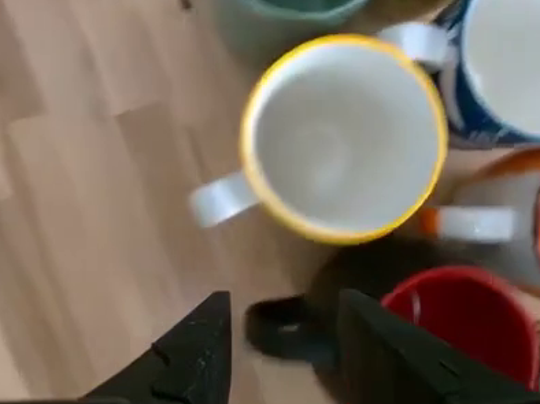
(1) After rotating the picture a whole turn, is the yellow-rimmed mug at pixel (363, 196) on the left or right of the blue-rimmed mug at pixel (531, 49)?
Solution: left
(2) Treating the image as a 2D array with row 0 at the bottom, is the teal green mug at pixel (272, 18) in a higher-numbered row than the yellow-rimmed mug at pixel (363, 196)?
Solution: yes
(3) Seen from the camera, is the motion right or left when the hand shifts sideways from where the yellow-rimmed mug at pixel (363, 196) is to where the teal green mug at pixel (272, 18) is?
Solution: left
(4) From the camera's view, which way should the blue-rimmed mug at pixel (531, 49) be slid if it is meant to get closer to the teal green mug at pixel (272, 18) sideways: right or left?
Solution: left
